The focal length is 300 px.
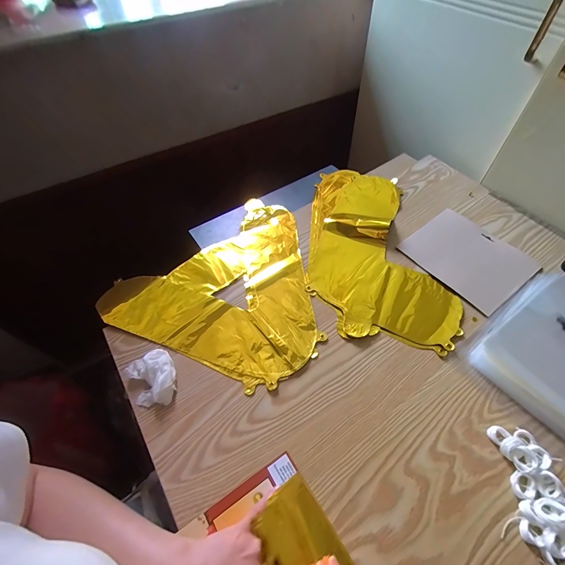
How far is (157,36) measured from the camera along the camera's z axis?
0.65 m

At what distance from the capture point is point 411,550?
0.33 meters

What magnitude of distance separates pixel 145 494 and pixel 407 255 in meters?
0.62

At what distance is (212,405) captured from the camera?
0.42 metres

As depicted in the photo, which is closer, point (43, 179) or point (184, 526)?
point (184, 526)

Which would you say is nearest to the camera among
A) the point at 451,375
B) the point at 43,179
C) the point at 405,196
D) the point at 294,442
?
the point at 294,442

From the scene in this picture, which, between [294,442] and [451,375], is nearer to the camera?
[294,442]

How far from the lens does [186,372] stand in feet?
1.47

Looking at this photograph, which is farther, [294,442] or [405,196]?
[405,196]

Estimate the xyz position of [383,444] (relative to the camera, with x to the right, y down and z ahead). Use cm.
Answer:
(13.0, 20.8, 38.5)

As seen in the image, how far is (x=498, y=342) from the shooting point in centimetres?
44.0

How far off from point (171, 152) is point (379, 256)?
68.3 centimetres

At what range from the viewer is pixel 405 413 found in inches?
16.00

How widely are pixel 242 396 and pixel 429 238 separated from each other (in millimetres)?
454

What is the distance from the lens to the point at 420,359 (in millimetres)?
451

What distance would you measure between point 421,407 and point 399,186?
48.2 centimetres

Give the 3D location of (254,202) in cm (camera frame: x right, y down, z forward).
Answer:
(-6.4, -18.2, 68.5)

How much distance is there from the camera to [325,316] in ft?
1.63

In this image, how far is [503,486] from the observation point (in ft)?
1.17

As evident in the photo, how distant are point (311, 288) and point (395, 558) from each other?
360mm

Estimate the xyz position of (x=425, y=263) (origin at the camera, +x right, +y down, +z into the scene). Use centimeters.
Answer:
(26.8, -3.5, 56.2)

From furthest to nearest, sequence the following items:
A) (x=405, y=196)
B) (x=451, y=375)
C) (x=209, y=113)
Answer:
1. (x=209, y=113)
2. (x=405, y=196)
3. (x=451, y=375)

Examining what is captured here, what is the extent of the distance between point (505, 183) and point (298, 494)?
703 millimetres
